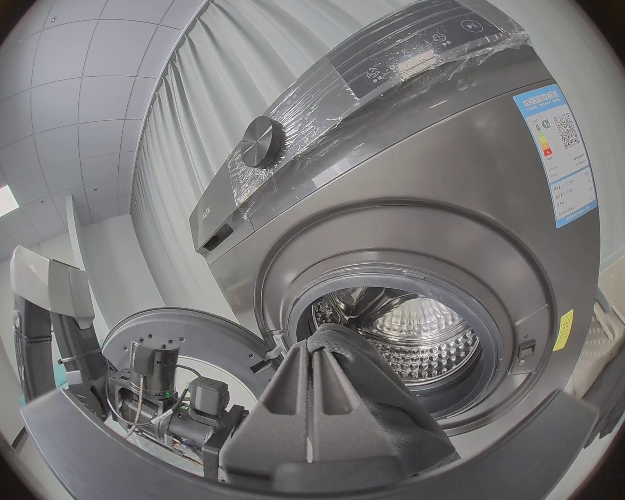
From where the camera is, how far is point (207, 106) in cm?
86.7

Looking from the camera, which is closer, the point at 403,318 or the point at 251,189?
the point at 251,189

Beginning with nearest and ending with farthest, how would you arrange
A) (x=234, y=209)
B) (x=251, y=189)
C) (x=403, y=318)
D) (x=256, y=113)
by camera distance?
(x=251, y=189) → (x=234, y=209) → (x=403, y=318) → (x=256, y=113)

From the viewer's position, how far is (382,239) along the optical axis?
173mm

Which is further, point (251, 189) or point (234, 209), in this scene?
point (234, 209)

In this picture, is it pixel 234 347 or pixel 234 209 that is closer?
pixel 234 209

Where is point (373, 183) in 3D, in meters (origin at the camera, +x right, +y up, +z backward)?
(0.054, 0.058, -0.149)

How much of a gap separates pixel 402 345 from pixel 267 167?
2.029 feet

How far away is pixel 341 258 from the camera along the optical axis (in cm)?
20.6

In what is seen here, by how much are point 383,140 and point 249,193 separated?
163 mm

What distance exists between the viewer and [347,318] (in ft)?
2.024

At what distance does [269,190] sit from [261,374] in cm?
32.6

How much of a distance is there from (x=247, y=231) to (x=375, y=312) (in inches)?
18.72

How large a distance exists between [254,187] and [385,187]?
150 millimetres

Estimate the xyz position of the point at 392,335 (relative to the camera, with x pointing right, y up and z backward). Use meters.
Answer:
(0.261, -0.277, -0.524)

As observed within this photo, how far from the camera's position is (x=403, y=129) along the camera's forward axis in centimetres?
11.9

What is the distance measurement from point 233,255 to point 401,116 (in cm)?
30.1

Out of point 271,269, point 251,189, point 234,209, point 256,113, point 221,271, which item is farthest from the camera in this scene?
point 256,113

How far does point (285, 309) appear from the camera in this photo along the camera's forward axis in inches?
11.31

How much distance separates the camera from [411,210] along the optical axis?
0.479ft

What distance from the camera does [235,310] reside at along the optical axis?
0.373 m

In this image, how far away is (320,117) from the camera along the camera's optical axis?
144 millimetres

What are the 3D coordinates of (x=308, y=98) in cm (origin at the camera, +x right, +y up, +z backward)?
(-0.3, 15.2, -14.7)
